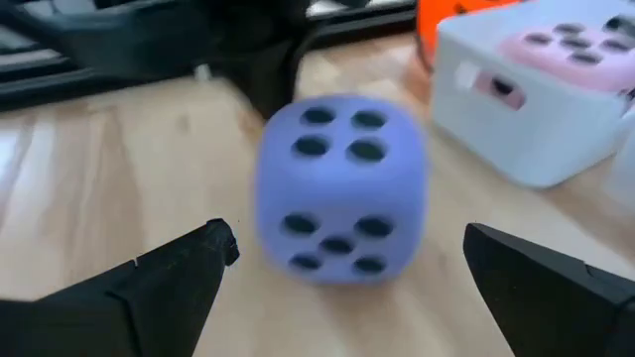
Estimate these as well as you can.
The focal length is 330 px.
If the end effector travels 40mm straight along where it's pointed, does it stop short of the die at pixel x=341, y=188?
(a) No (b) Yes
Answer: a
